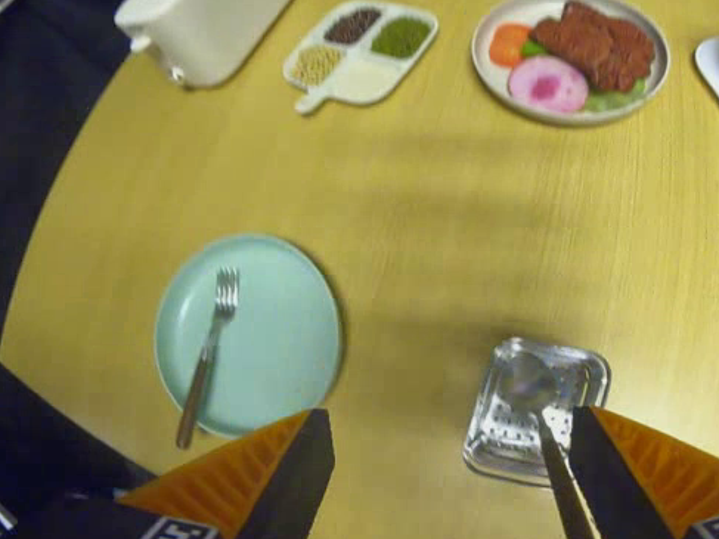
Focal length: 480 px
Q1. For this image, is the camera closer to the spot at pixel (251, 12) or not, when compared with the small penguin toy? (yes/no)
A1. not visible

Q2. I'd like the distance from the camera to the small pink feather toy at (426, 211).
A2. no small pink feather toy visible

Q3. Give a pixel on a fork, and its distance along the optical axis in centimeters.
A3. (207, 358), 44.1cm

Q4. Is a round wooden table in the frame? (yes/no)
A4. yes

Q5. I want to know how far the spot at pixel (694, 185) is from the pale green plate at (281, 349).
A5. 40.3cm

Q6. Point to the toaster, then give the depth in centimeters.
A6. (210, 6), 47.7cm

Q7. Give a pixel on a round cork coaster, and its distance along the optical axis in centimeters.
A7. round cork coaster not visible

